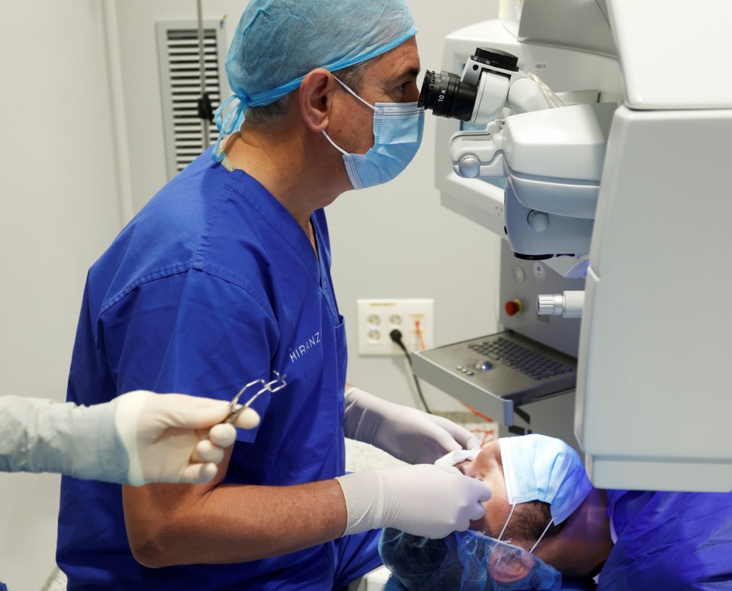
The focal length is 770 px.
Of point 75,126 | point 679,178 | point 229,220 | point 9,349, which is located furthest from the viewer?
point 75,126

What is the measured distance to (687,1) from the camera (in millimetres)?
668

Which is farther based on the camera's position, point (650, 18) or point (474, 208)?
point (474, 208)

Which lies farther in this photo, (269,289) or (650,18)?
(269,289)

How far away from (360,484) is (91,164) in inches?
52.7

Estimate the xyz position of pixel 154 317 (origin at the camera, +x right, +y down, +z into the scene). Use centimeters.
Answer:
(-27, 3, 97)

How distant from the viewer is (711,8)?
0.66 m

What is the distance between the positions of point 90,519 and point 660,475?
0.82 m

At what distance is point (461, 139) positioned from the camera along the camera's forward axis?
38.3 inches

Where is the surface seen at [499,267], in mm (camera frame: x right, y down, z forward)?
(374, -78, 2143)

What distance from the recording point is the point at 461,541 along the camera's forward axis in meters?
1.20

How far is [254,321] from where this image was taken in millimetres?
1003

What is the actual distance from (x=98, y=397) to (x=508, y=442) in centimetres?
65

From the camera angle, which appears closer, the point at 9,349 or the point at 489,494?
the point at 489,494

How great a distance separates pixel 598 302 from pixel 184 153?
181cm

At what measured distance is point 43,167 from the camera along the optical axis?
5.70 ft

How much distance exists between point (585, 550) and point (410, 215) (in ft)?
4.17

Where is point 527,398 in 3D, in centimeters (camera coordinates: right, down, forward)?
(33, 21, 156)

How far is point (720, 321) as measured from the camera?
0.67m

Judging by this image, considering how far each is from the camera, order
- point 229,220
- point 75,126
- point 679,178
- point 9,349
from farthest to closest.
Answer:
point 75,126 > point 9,349 > point 229,220 > point 679,178

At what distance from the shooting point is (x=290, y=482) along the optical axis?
115cm

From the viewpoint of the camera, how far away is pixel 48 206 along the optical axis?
1760mm

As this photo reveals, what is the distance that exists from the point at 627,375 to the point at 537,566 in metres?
0.60
